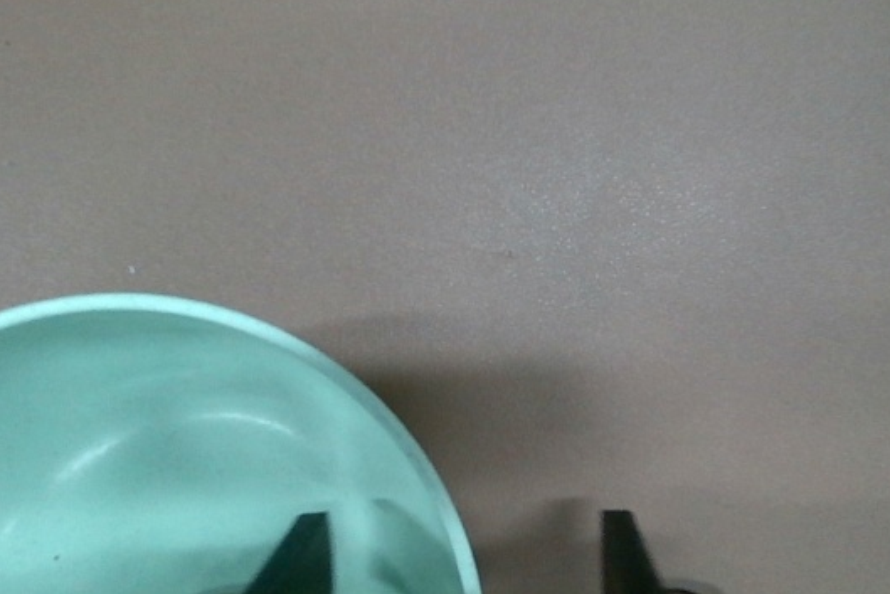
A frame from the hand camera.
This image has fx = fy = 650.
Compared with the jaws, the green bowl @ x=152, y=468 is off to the left.
